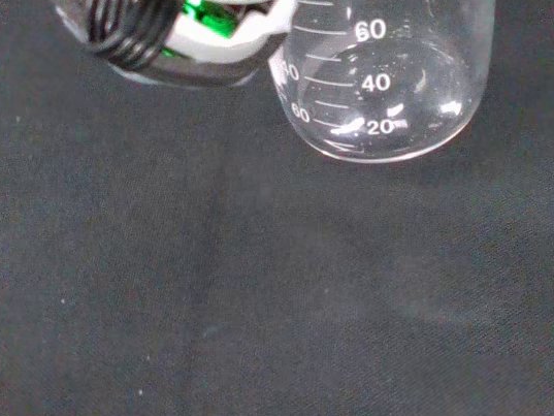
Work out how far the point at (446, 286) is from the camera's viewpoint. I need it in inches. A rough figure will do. Around 7 in
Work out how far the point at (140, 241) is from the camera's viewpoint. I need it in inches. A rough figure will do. Around 7 in
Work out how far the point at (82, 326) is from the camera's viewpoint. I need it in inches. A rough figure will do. Around 7 in
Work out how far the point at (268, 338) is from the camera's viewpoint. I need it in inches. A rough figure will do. Around 7 in
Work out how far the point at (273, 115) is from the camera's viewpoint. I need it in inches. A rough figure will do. Around 8 in
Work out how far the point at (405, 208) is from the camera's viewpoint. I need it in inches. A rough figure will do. Around 8 in
